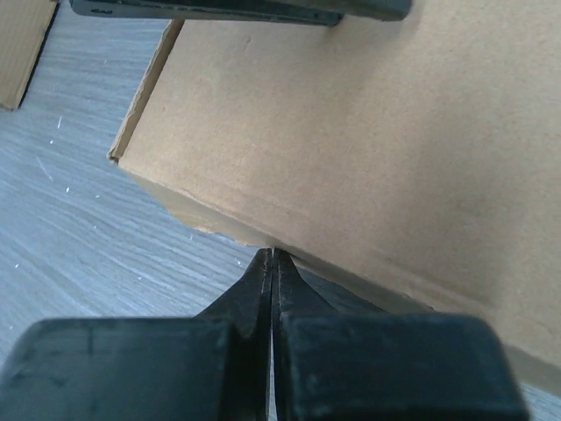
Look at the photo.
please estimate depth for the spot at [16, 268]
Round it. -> Estimated at 0.26 m.
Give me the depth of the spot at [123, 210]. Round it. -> The camera is 0.22 m from the spot at [123, 210].
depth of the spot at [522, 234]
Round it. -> I'd say 0.08 m.
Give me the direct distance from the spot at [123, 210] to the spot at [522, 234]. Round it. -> Roughly 0.21 m in a straight line.
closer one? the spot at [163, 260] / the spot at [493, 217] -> I'd say the spot at [493, 217].
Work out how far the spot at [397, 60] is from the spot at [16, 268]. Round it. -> I'd say 0.30 m.
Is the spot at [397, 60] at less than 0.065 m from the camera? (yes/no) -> No
